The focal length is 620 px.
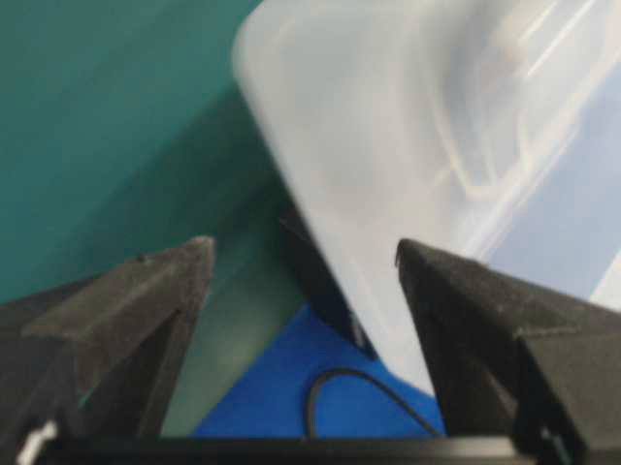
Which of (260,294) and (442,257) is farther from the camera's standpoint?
(260,294)

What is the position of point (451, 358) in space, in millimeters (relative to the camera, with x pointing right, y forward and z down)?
(33, 134, 28)

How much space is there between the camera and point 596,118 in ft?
1.292

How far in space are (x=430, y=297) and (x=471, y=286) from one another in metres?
0.020

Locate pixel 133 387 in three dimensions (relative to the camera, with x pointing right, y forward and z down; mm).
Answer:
(-35, 130, 34)

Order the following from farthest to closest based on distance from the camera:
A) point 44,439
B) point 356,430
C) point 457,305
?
point 356,430 → point 457,305 → point 44,439

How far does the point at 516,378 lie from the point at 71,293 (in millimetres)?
78

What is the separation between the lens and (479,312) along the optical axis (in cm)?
10.6

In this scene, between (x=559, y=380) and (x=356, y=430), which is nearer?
(x=559, y=380)

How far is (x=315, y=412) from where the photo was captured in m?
0.328

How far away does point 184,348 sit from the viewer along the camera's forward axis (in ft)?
0.482

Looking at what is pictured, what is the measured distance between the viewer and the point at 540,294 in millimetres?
113

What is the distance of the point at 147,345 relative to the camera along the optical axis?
0.450ft

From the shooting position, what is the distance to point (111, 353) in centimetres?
10.3

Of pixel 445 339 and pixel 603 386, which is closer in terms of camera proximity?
pixel 603 386

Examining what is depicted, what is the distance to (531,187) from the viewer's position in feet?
1.217

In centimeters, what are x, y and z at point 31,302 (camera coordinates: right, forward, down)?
(-4.7, 10.7, 1.3)

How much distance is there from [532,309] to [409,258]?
0.170 ft

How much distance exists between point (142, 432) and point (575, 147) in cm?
34.3

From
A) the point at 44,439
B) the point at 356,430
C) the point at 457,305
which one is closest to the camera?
the point at 44,439

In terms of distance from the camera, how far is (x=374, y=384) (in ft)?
1.079

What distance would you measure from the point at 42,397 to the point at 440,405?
3.20 inches
